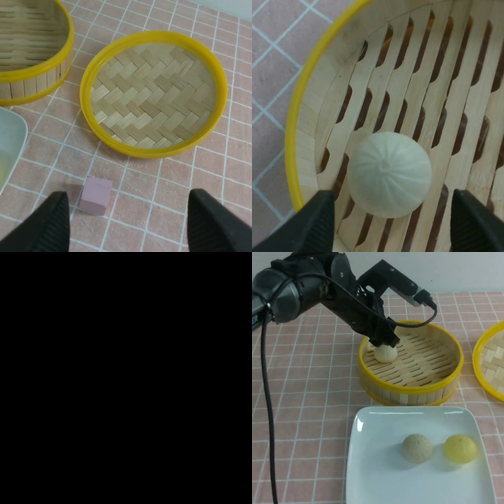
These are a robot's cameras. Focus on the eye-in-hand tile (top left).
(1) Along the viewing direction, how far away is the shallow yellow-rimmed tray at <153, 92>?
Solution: roughly 52.0 centimeters
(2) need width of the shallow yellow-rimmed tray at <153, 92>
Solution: roughly 22.5 centimeters
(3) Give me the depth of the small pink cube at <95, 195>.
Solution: roughly 39.2 centimeters
